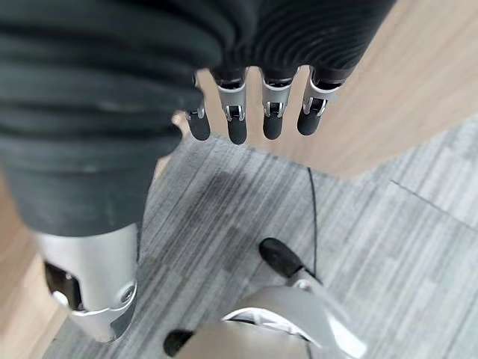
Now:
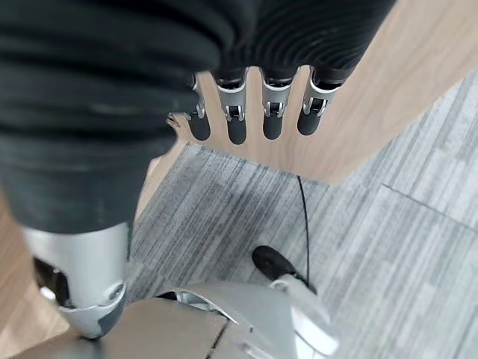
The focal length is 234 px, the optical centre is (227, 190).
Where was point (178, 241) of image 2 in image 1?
[183, 229]
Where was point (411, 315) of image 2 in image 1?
[411, 310]
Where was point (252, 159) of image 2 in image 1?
[261, 148]
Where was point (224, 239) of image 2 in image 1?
[231, 230]
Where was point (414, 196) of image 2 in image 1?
[421, 194]
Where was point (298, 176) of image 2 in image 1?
[308, 168]
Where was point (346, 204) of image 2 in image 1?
[355, 199]
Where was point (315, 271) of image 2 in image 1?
[321, 265]
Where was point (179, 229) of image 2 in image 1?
[184, 218]
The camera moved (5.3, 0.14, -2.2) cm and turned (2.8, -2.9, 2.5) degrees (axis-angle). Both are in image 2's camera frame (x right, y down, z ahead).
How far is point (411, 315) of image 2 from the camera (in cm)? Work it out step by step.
Same point in image 1: (411, 310)
Lens distortion: small
Corrected for the turn = (411, 310) rotated by (-2.8, 2.9, -2.5) degrees = (442, 321)
Parallax in x = 442 − 411 = 31 px
Pixels from centre = 442 − 227 = 215 px
Depth = (focal length × move right − pixels from centre × move ahead) ÷ parallax = (234 × 5.3 − 215 × (-2.2)) ÷ 31 = (1240.2 − (-473)) ÷ 31 = 1713.2 ÷ 31 = 55.3 cm
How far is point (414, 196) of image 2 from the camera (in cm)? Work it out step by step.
Same point in image 1: (421, 194)
Lens distortion: small
Corrected for the turn = (421, 194) rotated by (-2.8, 2.9, -2.5) degrees = (442, 197)
Parallax in x = 442 − 414 = 28 px
Pixels from centre = 442 − 227 = 215 px
Depth = (focal length × move right − pixels from centre × move ahead) ÷ parallax = (234 × 5.3 − 215 × (-2.2)) ÷ 28 = (1240.2 − (-473)) ÷ 28 = 1713.2 ÷ 28 = 61.2 cm
